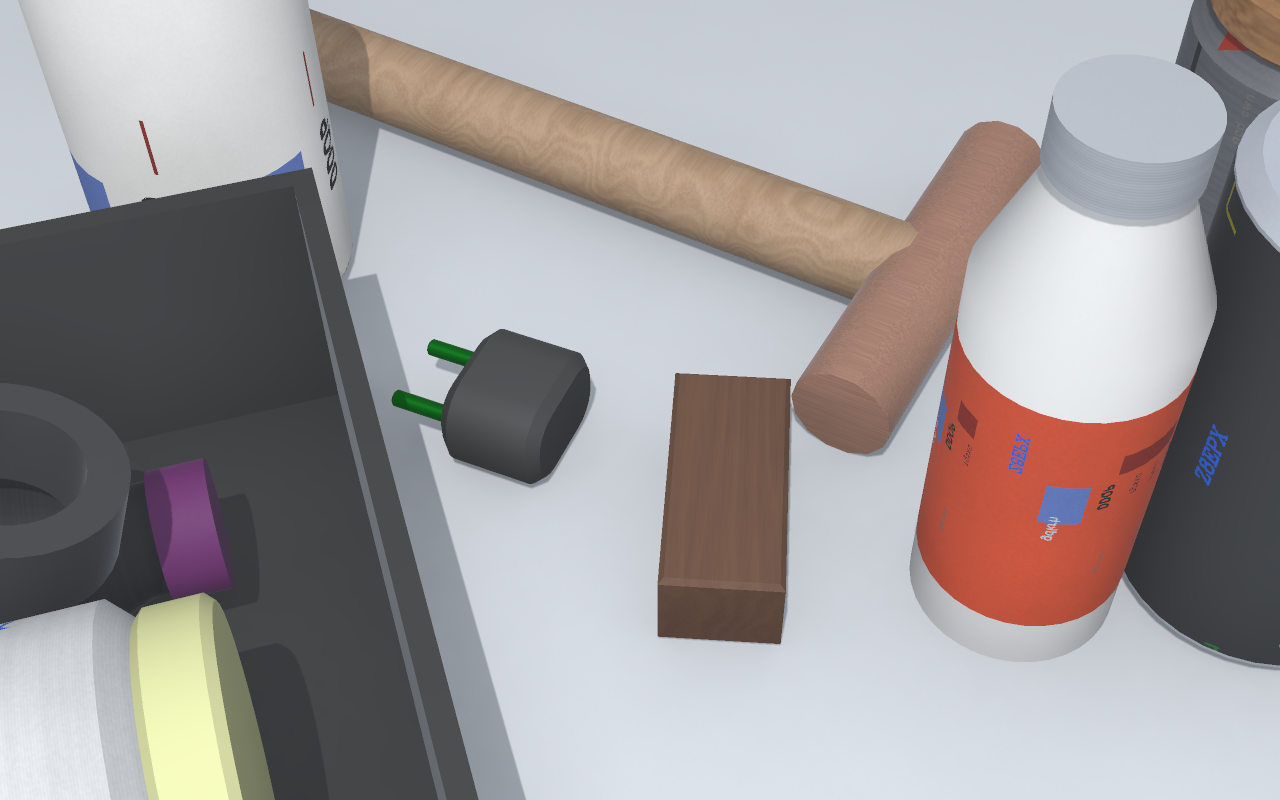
What distance separates the hammer at pixel (722, 211) from the camera? Use a full sentence.
Measured from the camera, the hammer at pixel (722, 211) is 456 mm away.
Pixel (803, 407) is how far from the camera? Tell me briefly.
Pixel (803, 407) sits 422 mm from the camera.
distance camera the charger at pixel (508, 403)
Use a full sentence.
From the look of it, the charger at pixel (508, 403) is 405 mm from the camera.
